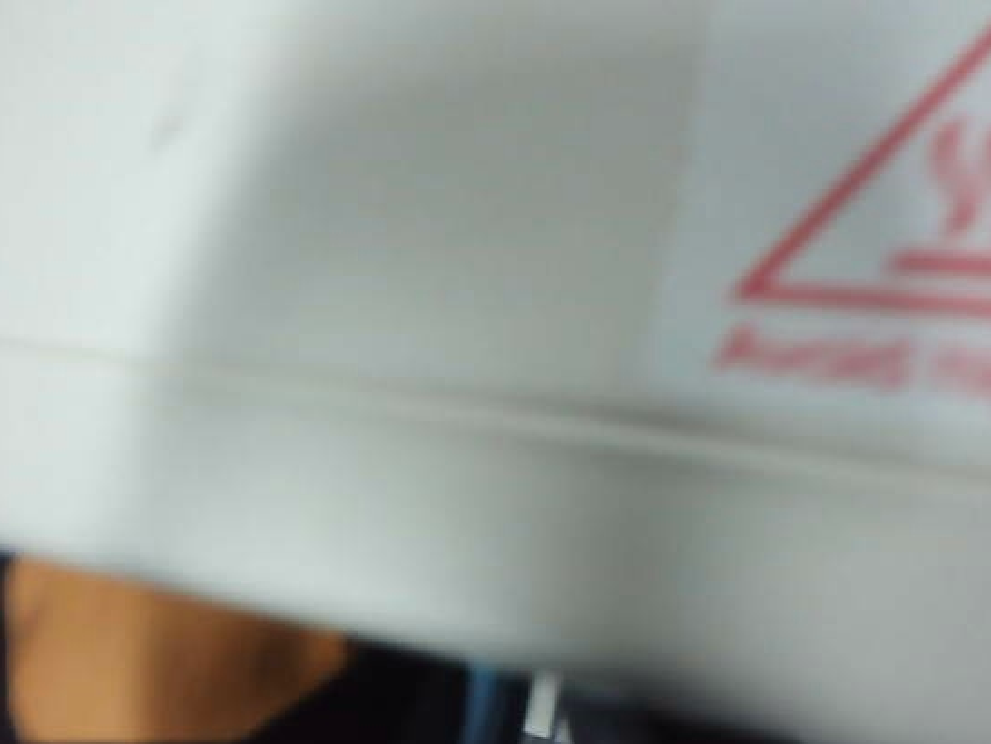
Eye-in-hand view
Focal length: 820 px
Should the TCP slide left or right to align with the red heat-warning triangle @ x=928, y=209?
To line up with the red heat-warning triangle @ x=928, y=209, the gripper must shift right.

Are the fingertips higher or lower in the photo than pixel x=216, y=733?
In the photo, the fingertips appear higher than pixel x=216, y=733.

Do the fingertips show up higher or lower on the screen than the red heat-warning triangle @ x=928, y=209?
The fingertips are lower in the image.

